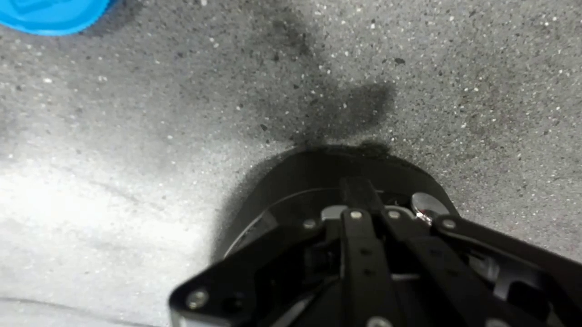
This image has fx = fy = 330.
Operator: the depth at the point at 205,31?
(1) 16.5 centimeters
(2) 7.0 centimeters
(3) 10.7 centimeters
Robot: 1
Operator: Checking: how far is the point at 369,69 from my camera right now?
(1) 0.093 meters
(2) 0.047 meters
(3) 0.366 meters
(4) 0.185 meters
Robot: 4
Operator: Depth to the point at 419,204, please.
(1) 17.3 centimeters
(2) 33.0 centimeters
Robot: 1
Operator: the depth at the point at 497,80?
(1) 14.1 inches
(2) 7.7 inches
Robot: 2
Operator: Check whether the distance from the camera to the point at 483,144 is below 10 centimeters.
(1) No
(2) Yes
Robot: 1
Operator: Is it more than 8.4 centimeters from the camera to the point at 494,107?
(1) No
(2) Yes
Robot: 2
